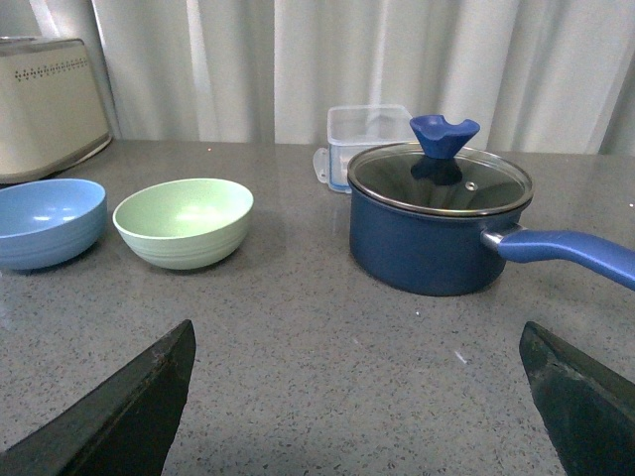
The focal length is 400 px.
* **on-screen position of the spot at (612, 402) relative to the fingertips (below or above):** Below
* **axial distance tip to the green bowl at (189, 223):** 311 mm
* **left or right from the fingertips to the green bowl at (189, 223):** Left
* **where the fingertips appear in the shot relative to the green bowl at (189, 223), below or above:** Below
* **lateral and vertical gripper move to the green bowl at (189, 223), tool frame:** Left by 151 mm, then down by 130 mm
